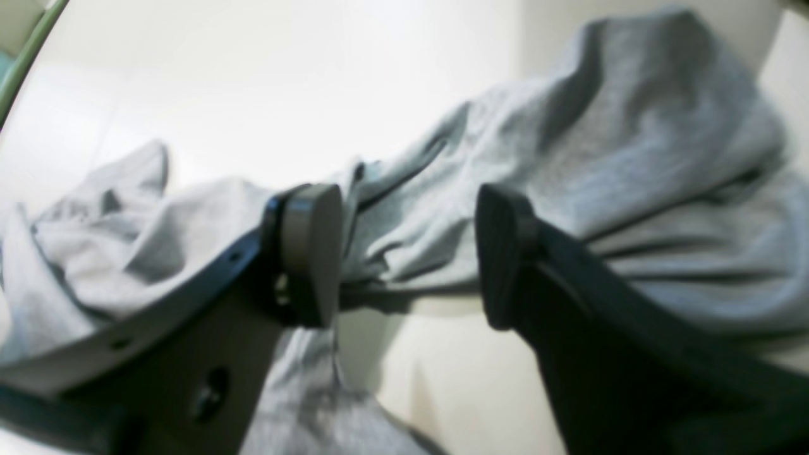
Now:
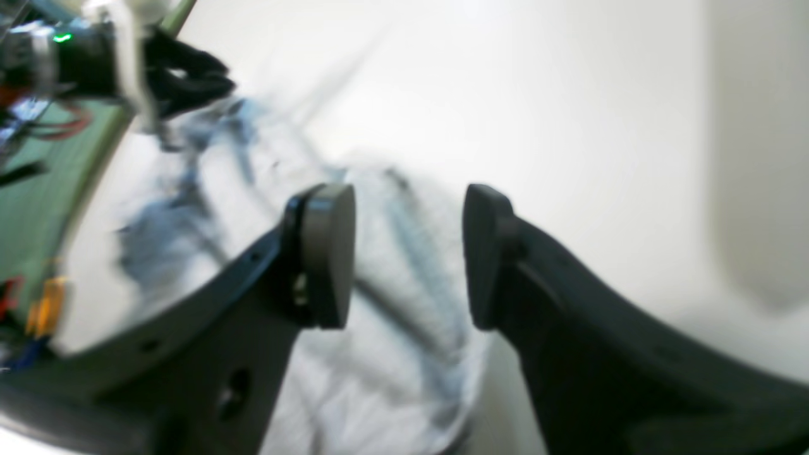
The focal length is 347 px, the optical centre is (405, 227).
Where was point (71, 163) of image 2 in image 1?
out of view
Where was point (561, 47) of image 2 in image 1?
[420, 51]
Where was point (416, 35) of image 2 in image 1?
[292, 30]
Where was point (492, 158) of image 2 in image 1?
[357, 158]
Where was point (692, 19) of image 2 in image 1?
[526, 30]
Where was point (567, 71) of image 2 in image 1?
[424, 74]
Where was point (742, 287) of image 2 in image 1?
hidden
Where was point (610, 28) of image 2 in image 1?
[461, 34]
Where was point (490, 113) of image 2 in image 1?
[357, 113]
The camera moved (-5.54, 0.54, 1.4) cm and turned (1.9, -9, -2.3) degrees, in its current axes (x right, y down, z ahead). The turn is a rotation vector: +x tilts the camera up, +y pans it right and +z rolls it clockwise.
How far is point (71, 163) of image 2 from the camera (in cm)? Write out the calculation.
Match in image 1: out of view, so can't triangulate
Depth by eye ≈ 52.6 cm
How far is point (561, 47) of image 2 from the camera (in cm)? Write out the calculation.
Match in image 1: (420, 51)
Lens distortion: small
Corrected for the turn = (420, 51) rotated by (-1.9, 9, 2.3) degrees = (482, 64)
Parallax in x = 482 − 561 = -79 px
Pixels from centre = 482 − 405 = 77 px
Depth = (focal length × move right − pixels from centre × move ahead) ÷ parallax = (347 × (-5.54) − 77 × 1.4) ÷ (-79) = (-1922.38 − 107.8) ÷ (-79) = -2030.18 ÷ (-79) = 25.7 cm
